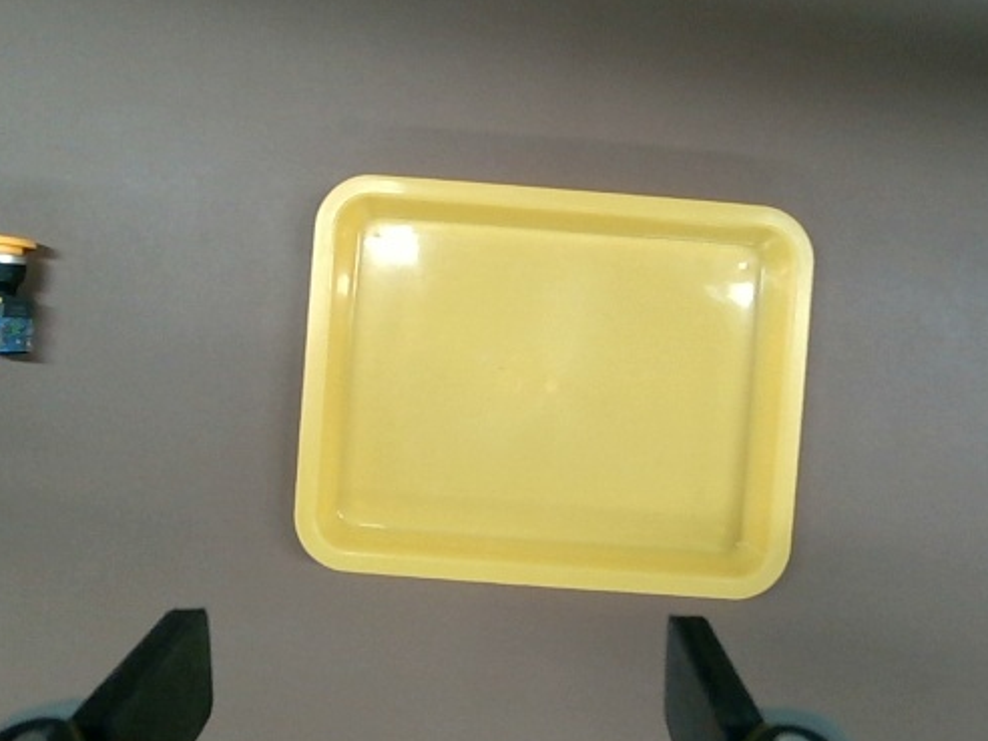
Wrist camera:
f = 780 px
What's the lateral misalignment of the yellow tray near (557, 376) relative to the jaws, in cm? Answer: Approximately 5.6 cm to the right.
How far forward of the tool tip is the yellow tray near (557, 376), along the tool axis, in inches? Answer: Estimated 15.1 in.
